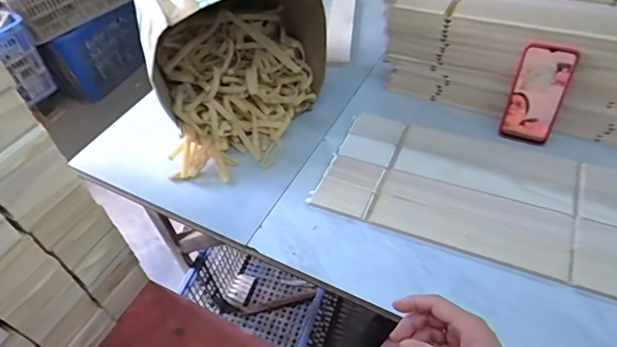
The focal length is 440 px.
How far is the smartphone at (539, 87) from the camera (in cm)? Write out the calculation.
Edges: (554, 45), (523, 140)
Real span across the view ≈ 16.0 cm
Apparent span = sqrt((554 - 523)^2 + (140 - 45)^2) = 100 px
Depth = focal length * real span / apparent span = 440 * 16.0 / 100 = 70.4 cm
